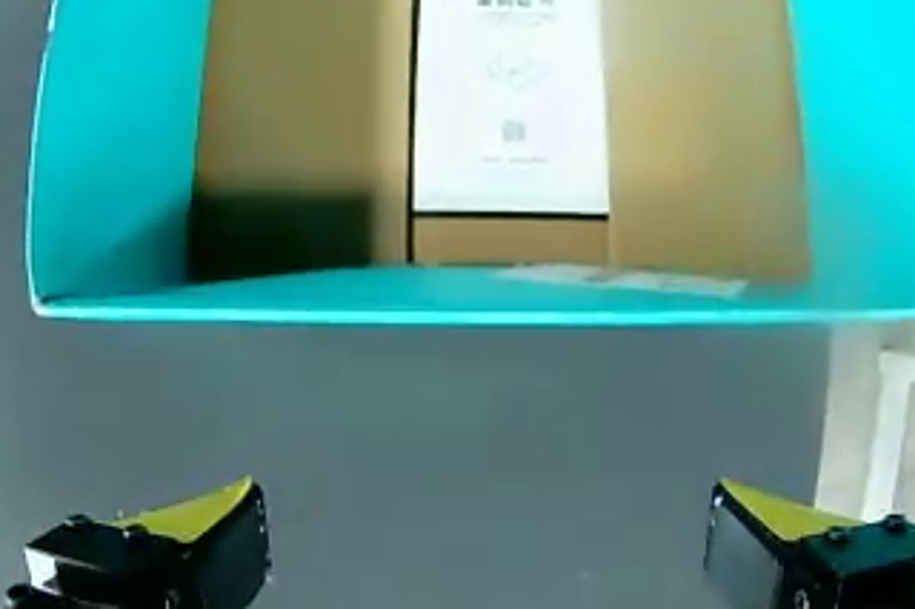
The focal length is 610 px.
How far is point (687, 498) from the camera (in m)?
0.354
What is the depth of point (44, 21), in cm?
34.2
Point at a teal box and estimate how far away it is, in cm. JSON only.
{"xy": [118, 35], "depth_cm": 23.9}
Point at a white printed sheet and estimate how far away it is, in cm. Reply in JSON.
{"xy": [510, 87], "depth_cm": 34.8}
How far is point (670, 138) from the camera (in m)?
0.349
